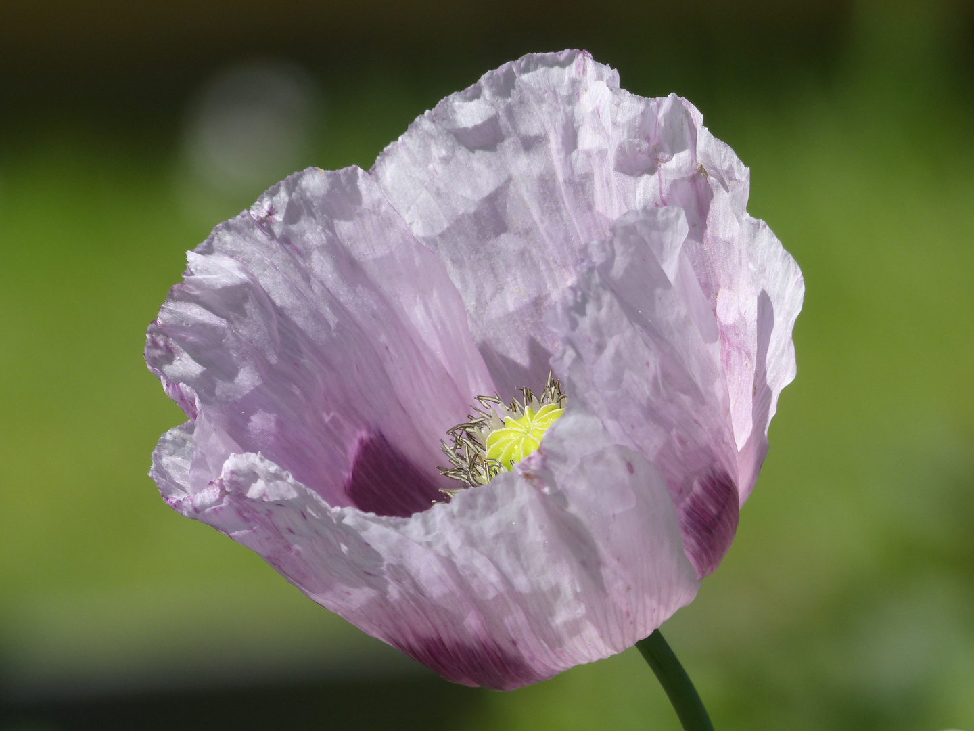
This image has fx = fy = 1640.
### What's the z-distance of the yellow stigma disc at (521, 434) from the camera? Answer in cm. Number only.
23.3

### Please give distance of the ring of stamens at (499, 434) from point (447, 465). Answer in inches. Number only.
0.8

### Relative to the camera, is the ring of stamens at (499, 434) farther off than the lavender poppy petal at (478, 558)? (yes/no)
yes

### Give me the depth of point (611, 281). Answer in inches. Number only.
7.6

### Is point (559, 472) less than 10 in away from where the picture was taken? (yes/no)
yes

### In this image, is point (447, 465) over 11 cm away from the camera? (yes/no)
yes

